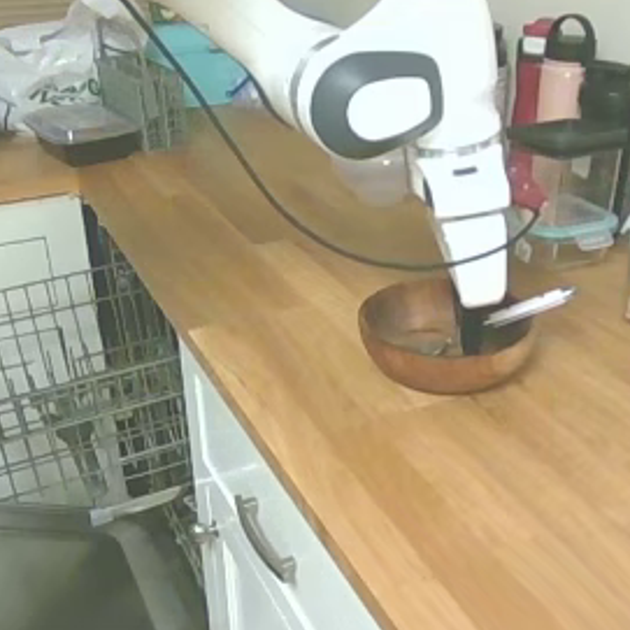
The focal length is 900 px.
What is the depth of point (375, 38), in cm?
70.2
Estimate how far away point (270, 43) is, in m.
0.775
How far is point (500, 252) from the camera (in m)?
0.748
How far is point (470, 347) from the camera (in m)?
0.885
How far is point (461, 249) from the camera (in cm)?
74.6
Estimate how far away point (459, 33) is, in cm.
71.3
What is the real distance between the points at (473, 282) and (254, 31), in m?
0.281
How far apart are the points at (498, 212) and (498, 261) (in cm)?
4.0
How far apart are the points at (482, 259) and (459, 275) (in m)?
0.023
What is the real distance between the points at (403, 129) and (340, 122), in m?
0.051
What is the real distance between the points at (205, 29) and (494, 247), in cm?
29.9
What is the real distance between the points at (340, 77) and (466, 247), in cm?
17.0
